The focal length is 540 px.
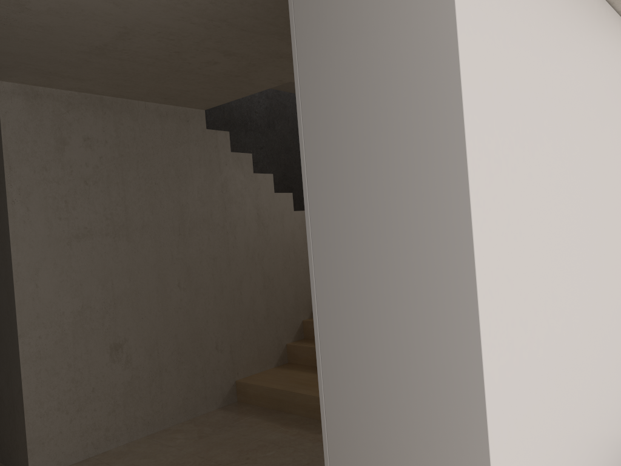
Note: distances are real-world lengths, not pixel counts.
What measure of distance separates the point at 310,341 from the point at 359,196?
11.9 ft

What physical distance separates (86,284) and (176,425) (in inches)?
51.7

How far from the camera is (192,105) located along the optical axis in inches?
171

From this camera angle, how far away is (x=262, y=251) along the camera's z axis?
16.2ft

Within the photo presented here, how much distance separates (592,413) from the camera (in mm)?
2193

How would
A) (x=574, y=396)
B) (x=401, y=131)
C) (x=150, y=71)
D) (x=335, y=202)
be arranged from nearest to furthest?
(x=401, y=131) → (x=335, y=202) → (x=574, y=396) → (x=150, y=71)

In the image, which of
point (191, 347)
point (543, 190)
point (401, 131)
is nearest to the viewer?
point (401, 131)

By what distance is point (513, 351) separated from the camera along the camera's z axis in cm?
161

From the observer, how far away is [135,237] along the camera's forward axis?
3989mm

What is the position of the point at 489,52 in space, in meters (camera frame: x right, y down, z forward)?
(0.53, -0.54, 1.60)

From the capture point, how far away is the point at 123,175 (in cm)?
395

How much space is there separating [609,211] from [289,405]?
8.88 ft

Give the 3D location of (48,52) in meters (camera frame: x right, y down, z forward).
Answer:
(-1.43, -0.98, 2.94)

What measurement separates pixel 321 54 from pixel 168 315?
2929mm

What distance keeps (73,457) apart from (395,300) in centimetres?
296

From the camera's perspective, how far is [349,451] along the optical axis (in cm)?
178

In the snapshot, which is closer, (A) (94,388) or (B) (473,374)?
(B) (473,374)

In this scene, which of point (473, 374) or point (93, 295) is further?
point (93, 295)

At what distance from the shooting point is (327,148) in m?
1.76

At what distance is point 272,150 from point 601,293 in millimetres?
4405

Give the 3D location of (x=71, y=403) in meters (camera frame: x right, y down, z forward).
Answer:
(-1.59, 1.13, 3.57)

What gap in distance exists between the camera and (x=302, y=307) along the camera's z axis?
5308 millimetres
